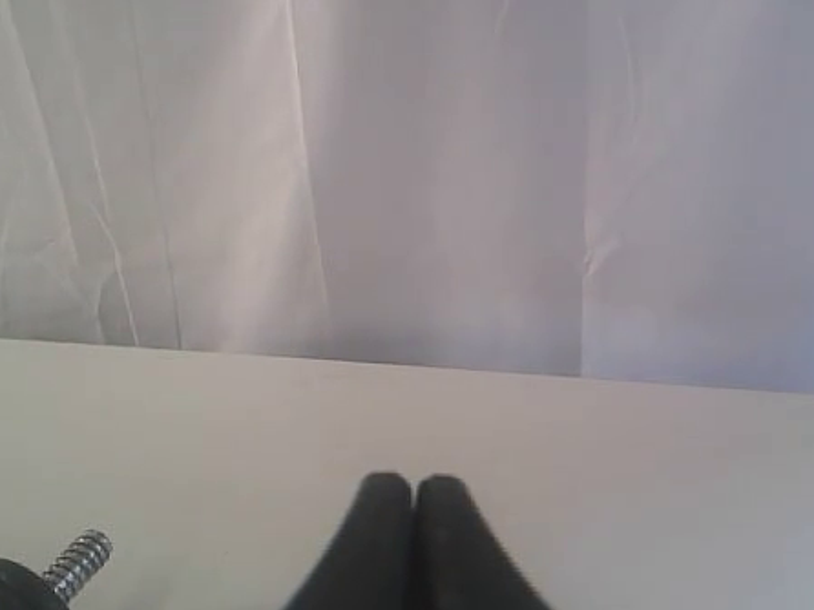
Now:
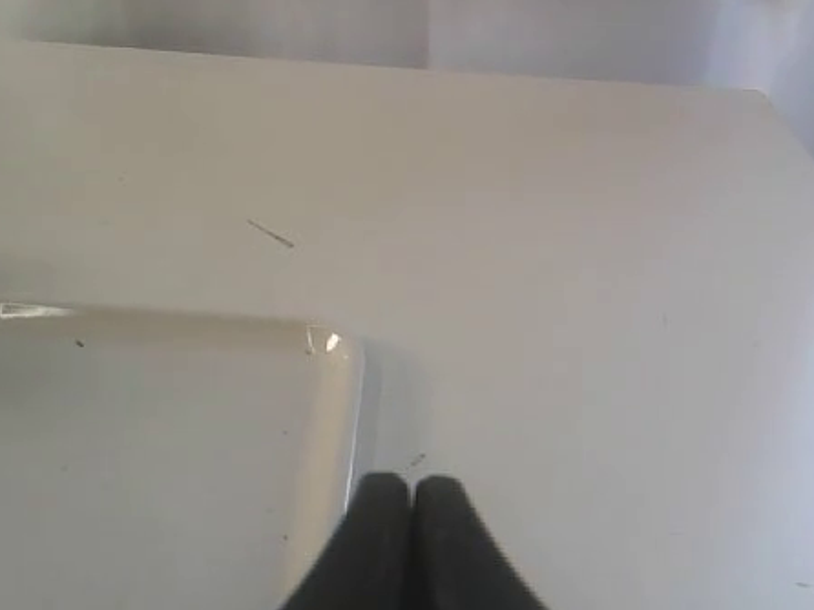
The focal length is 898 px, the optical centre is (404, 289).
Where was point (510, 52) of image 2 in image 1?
[657, 355]
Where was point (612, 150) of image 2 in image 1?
[752, 474]
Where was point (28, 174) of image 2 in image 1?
[265, 504]
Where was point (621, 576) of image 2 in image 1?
out of view
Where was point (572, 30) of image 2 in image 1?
[713, 338]
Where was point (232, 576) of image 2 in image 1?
out of view
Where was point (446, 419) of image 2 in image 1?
out of view
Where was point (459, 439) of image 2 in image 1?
out of view
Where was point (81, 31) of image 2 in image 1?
[296, 338]
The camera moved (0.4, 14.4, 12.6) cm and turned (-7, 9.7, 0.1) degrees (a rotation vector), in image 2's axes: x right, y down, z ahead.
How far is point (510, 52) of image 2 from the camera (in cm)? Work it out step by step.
Same point in image 1: (657, 355)
Lens distortion: small
Without the rotation = (657, 355) rotated by (7, -9.7, -0.1) degrees = (499, 244)
Disparity in y = 244 - 52 = 192 px
Pixels from centre = 244 - 289 = -45 px
Depth = (focal length · move down - pixels from centre · move ahead) / disparity = (898 · 14.4 - (-45) · 12.6) / 192 = (12931.2 - (-567)) / 192 = 13498.2 / 192 = 70.3 cm
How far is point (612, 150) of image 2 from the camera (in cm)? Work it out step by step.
Same point in image 1: (752, 474)
Lens distortion: small
Without the rotation = (752, 474) rotated by (7, -9.7, -0.1) degrees = (582, 355)
Disparity in y = 355 - 150 = 205 px
Pixels from centre = 355 - 289 = 66 px
Depth = (focal length · move down - pixels from centre · move ahead) / disparity = (898 · 14.4 - 66 · 12.6) / 205 = (12931.2 - 831.6) / 205 = 12099.6 / 205 = 59.0 cm
